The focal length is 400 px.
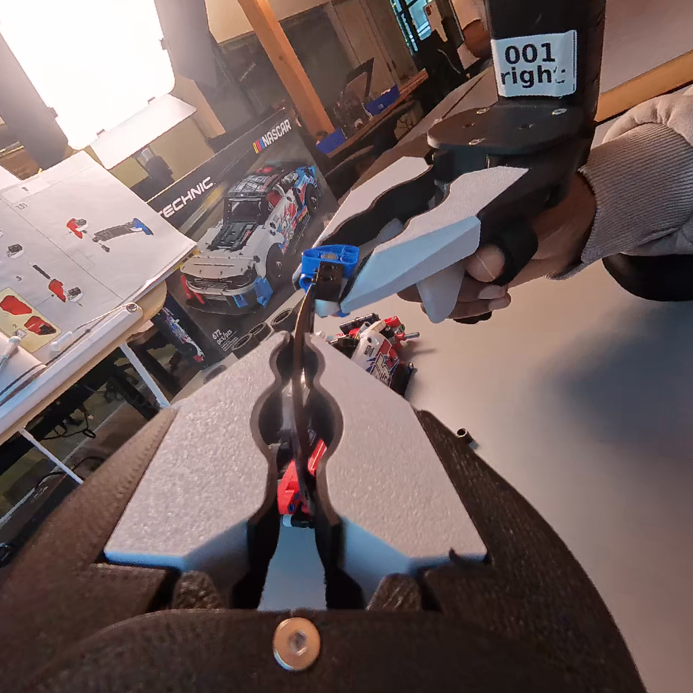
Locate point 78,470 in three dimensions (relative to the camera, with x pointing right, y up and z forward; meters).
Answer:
(-0.401, -0.185, 0.532)

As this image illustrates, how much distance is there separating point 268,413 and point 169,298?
58.1 cm

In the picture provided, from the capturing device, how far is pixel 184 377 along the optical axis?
2.967 metres

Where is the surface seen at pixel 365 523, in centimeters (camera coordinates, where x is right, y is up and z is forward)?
(0.3, -3.1, 6.8)

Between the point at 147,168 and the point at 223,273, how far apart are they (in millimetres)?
204

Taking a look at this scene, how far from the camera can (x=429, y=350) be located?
0.364 meters

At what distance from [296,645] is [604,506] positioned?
0.627ft

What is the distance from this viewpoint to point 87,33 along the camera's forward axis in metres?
0.512

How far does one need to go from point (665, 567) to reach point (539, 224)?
163 mm

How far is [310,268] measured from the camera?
0.551 feet

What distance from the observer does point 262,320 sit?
0.705 m

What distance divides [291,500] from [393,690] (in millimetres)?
192

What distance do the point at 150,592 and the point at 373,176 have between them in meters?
0.212

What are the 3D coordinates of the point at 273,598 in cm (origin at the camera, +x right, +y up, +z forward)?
(-4.6, -15.6, 23.0)

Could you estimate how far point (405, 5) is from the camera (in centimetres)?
430.0

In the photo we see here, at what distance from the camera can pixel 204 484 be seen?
0.236 ft

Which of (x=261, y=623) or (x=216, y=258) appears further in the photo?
(x=216, y=258)

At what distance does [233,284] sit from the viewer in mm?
667

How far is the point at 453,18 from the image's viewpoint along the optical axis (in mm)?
2453
